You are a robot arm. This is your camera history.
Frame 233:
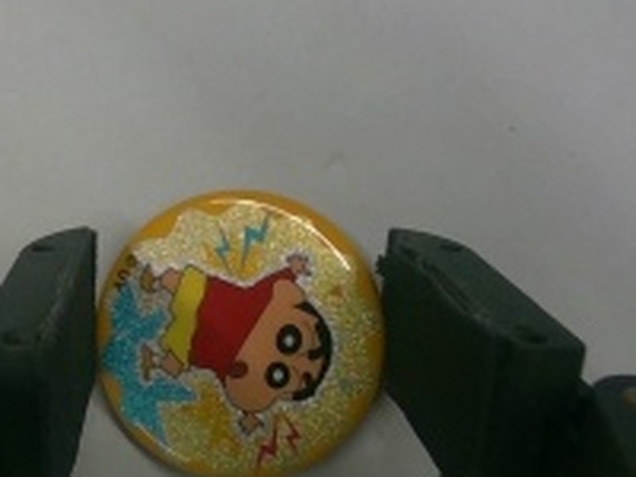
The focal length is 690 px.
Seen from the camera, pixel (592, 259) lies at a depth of 0.120 metres.
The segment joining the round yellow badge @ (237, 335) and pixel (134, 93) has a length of 0.047 metres.
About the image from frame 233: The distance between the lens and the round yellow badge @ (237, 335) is 0.092 metres.
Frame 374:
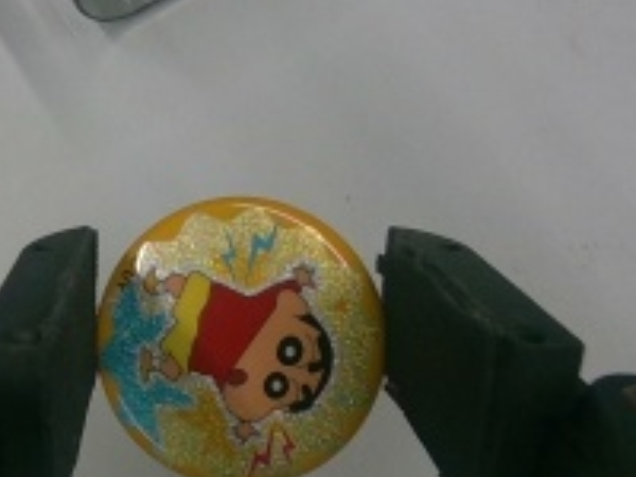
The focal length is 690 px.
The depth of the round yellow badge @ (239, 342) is 0.087 metres.
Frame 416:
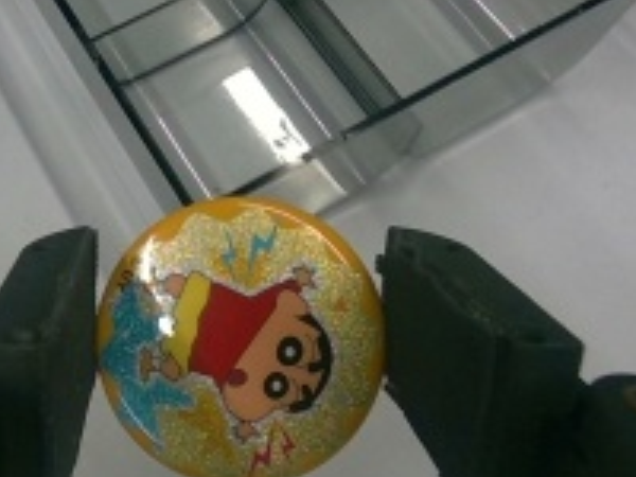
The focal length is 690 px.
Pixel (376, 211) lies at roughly 0.182 metres from the camera.
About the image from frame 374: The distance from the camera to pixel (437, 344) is 0.085 metres.
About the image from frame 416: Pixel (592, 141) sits 0.197 metres from the camera.
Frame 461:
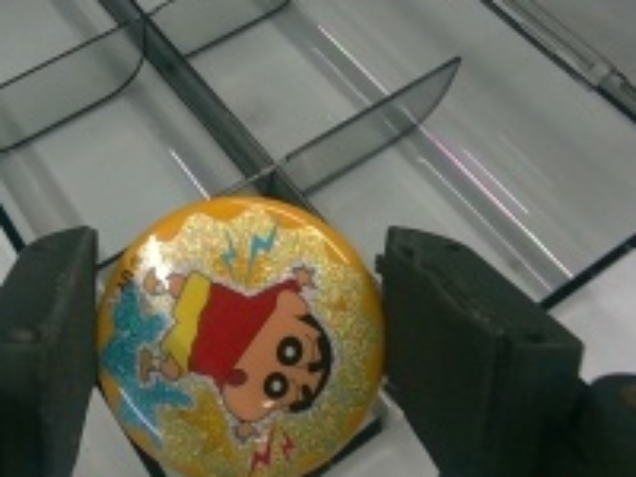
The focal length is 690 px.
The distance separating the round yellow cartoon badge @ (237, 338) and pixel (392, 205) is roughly 0.105 metres.
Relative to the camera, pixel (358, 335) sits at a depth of 0.092 metres.
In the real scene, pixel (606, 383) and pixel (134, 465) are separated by 0.106 metres, point to point.
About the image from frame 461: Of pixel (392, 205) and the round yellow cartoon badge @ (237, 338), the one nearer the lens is the round yellow cartoon badge @ (237, 338).
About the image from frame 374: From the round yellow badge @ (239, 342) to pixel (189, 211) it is 0.018 metres.
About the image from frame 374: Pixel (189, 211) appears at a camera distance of 0.087 metres.
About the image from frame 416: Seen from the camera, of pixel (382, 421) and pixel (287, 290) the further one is pixel (382, 421).
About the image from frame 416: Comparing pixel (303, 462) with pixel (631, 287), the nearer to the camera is pixel (303, 462).
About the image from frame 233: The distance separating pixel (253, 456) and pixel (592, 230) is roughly 0.065 metres.
